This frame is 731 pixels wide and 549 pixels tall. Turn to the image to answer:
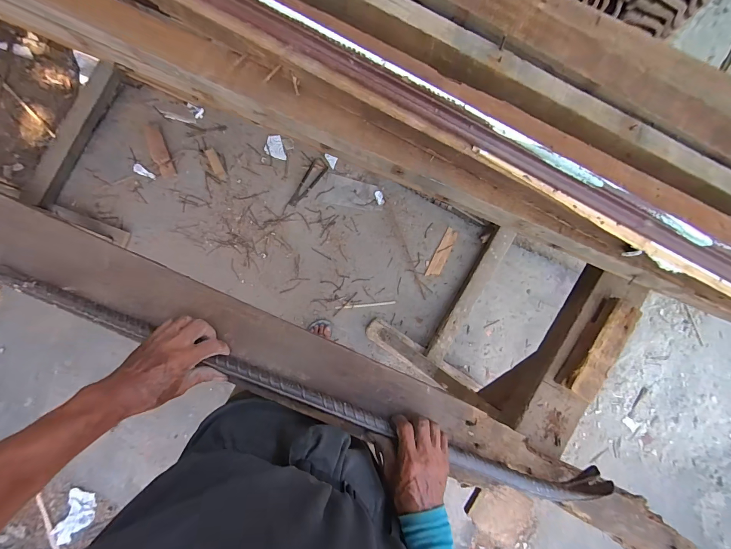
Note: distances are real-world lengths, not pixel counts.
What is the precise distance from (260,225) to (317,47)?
970 mm

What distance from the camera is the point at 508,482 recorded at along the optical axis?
1.649 ft

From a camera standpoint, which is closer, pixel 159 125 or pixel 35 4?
pixel 35 4

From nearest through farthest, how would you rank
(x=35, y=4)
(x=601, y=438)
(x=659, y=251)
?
1. (x=659, y=251)
2. (x=35, y=4)
3. (x=601, y=438)

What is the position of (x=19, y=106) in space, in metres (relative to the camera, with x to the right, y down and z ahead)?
(-1.356, -0.661, 1.286)

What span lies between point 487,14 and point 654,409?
1.861 meters

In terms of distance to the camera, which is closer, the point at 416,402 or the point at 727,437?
the point at 416,402

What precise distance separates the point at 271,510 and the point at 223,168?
1316 millimetres

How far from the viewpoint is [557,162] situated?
16.87 inches

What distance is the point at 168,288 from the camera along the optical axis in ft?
1.680

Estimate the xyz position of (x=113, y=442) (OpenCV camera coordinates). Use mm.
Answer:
(-911, 606, 1183)

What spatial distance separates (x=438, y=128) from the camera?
1.497ft

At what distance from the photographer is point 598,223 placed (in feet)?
1.502

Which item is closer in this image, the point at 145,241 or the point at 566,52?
the point at 566,52

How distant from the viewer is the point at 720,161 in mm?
511

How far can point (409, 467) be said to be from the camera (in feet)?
1.429

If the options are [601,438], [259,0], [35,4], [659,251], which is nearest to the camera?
[259,0]

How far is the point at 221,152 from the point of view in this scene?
1.323m

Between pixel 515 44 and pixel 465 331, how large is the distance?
1082 mm

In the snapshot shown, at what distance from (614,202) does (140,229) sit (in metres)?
1.470

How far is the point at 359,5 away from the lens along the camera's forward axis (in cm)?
47.4

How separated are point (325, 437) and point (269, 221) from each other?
3.456ft

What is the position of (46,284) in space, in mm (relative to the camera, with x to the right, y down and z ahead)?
(-449, 14, 461)
